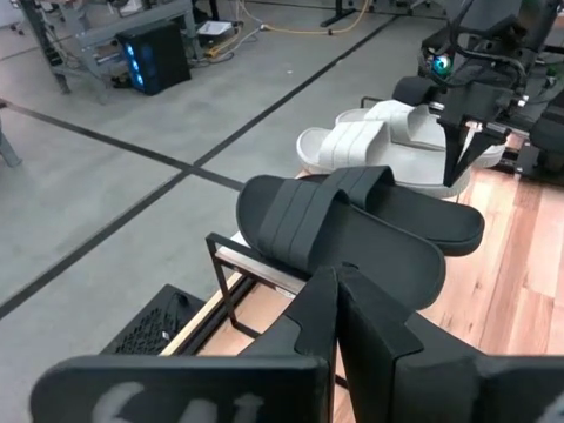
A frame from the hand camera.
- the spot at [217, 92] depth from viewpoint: 332 cm
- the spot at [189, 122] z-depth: 292 cm
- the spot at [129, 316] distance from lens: 161 cm
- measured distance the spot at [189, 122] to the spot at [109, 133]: 60 cm
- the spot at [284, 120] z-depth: 283 cm
